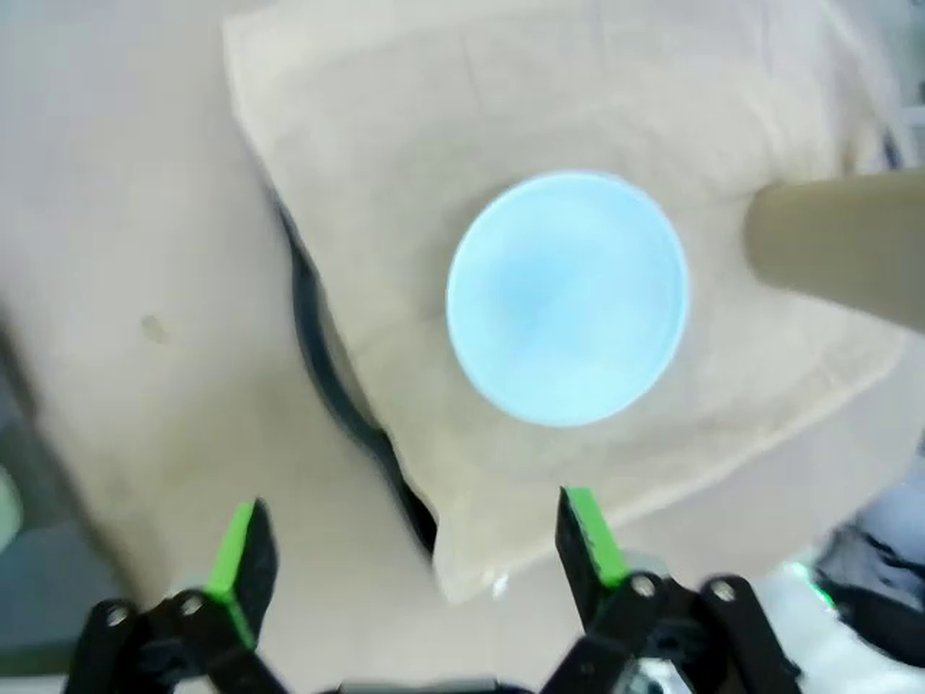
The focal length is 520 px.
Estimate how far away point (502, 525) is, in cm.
29.2
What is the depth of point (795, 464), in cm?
34.7
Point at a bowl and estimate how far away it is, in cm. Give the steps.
Location: (567, 298)
Edges: (567, 172), (567, 425)
Span in the image = 425 - 172 = 253 px
True span ≈ 11.3 cm
Depth = focal length × true span / span in the image = 520 × 11.3 / 253 = 23.2 cm
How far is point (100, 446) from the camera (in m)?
0.266
